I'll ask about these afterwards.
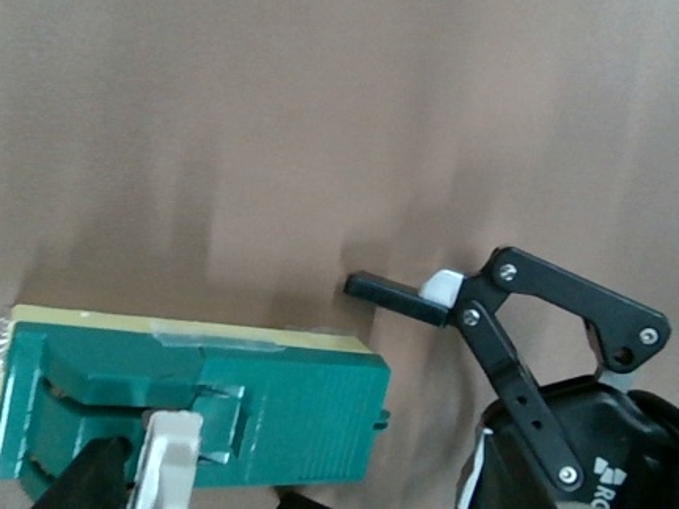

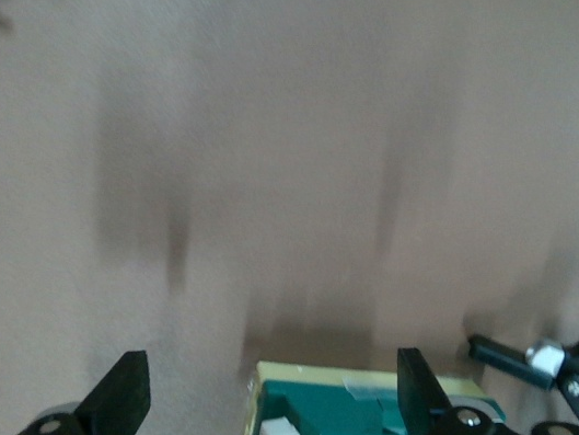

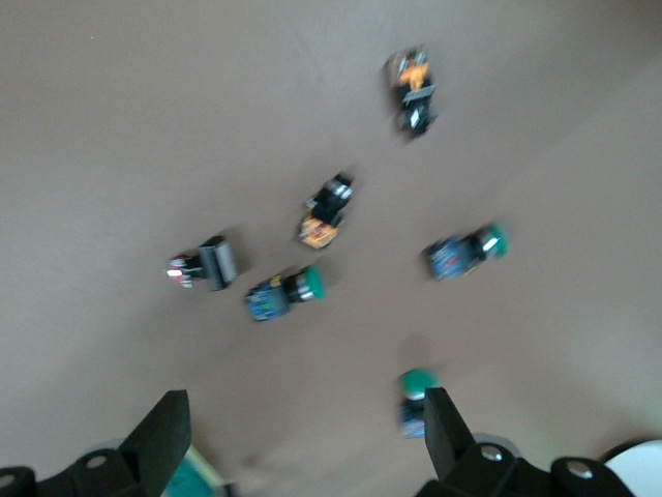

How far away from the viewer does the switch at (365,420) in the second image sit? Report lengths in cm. ~17.7 centimeters
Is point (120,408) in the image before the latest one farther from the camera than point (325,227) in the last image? no
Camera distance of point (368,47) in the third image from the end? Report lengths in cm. ~21.2 centimeters
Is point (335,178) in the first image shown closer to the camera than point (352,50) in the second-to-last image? no
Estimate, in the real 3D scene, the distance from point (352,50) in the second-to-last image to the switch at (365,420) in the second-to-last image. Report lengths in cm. ~15.7 centimeters
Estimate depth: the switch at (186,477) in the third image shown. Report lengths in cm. ~46.1 centimeters
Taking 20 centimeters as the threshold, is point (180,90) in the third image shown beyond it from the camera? yes
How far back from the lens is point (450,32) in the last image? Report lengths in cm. ~38.1 centimeters
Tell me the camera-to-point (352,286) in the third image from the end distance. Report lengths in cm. ~21.5 centimeters
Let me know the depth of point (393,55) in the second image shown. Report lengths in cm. ~18.6 centimeters
